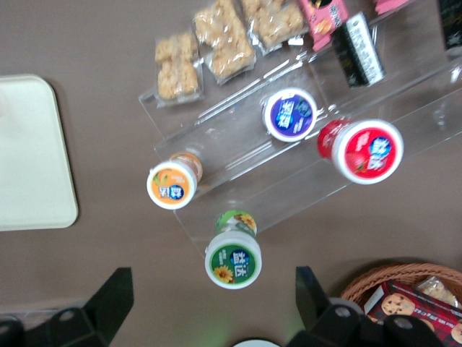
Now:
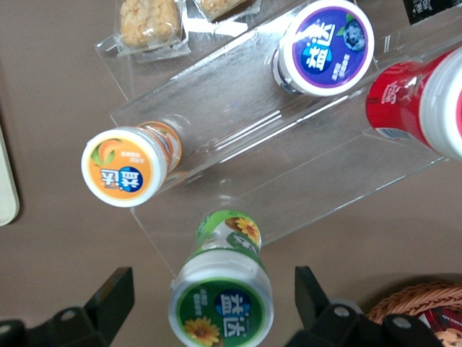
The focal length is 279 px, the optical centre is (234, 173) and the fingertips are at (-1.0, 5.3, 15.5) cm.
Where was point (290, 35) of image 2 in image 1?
[269, 106]
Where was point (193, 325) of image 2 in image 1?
[218, 270]
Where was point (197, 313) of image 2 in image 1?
[220, 263]
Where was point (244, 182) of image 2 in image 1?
[245, 192]
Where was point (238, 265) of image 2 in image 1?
[242, 237]
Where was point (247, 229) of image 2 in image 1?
[247, 221]
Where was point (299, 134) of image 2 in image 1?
[279, 161]
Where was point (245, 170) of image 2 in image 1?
[245, 185]
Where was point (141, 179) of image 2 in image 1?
[182, 192]
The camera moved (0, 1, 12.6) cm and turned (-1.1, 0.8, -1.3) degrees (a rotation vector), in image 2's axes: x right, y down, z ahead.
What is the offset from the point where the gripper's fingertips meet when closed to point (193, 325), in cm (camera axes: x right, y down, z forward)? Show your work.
Same point in image 1: (218, 270)
Lens distortion: small
Corrected for the turn = (218, 270) rotated by (1.1, -0.8, 1.3) degrees = (212, 264)
Parallax in y = 264 - 325 = -61 px
Pixels from centre = 264 - 173 = 91 px
Depth = (focal length * move down - pixels from centre * move ahead) / parallax = (279 * 1 - 91 * 12.6) / (-61) = (279 - 1146.6) / (-61) = -867.6 / (-61) = 14.2 cm
Right of the camera = (x - centre x) * depth / focal length = (193 - 234) * 14.2 / 279 = -2.1 cm
Down from the camera = (y - centre y) * depth / focal length = (325 - 173) * 14.2 / 279 = 7.7 cm
From the fingertips = (right, down, depth) - fingertips = (-2.1, 7.7, 14.2) - (-1.0, 5.3, 15.5) = (-1.1, 2.4, -1.3) cm
Between the fingers? no
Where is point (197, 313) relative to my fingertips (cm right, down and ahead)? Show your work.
Same point in image 1: (220, 263)
Lens distortion: small
Corrected for the turn = (220, 263) rotated by (1.1, -0.8, 1.3) degrees = (214, 257)
Parallax in y = 257 - 313 = -56 px
Pixels from centre = 257 - 173 = 84 px
Depth = (focal length * move down - pixels from centre * move ahead) / parallax = (279 * 1 - 84 * 12.6) / (-56) = (279 - 1058.4) / (-56) = -779.4 / (-56) = 13.9 cm
Right of the camera = (x - centre x) * depth / focal length = (197 - 234) * 13.9 / 279 = -1.8 cm
Down from the camera = (y - centre y) * depth / focal length = (313 - 173) * 13.9 / 279 = 7.0 cm
From the fingertips = (right, down, depth) - fingertips = (-1.8, 7.0, 13.9) - (-1.0, 5.3, 15.5) = (-0.8, 1.7, -1.6) cm
Between the fingers? maybe
